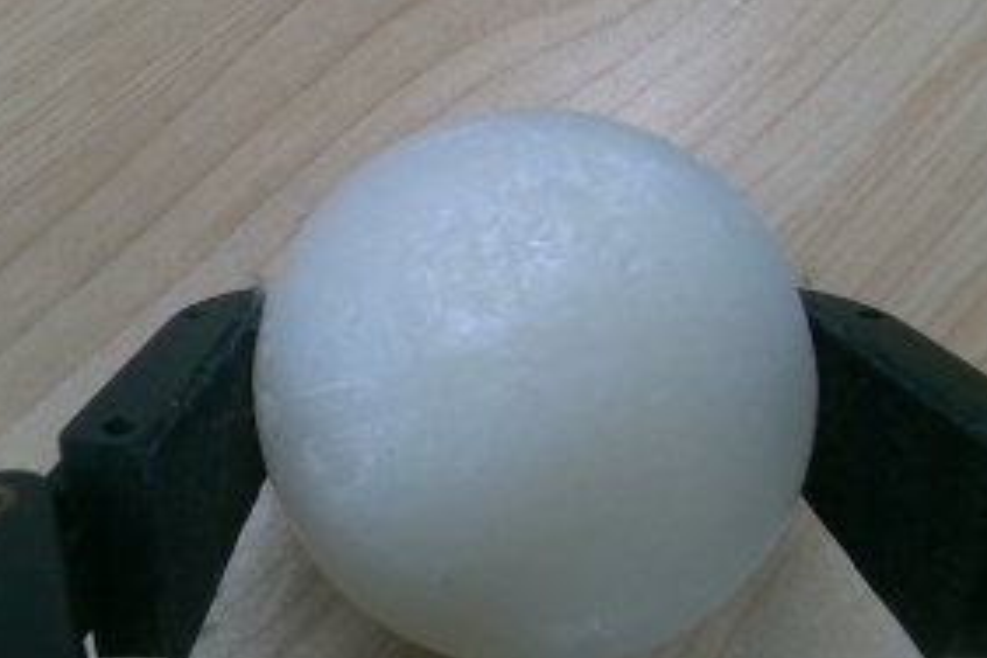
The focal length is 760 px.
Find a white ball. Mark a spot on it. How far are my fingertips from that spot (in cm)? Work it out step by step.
Where the fingertips would meet: pixel (506, 344), depth ≈ 11.4 cm
White ball: pixel (537, 376), depth ≈ 6.9 cm
Ahead = object depth − fingertip depth = 6.9 − 11.4 = -4.5 cm
Right of the fingertips ≈ -0.1 cm
Down from the fingertips ≈ 0.0 cm
Straight-line distance = √(ahead² + right² + down²) = √((-4.5)² + (-0.1)² + 0.0²) = 4.5 cm
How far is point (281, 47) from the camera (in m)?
0.132
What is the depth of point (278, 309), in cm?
7.9
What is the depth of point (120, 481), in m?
0.066
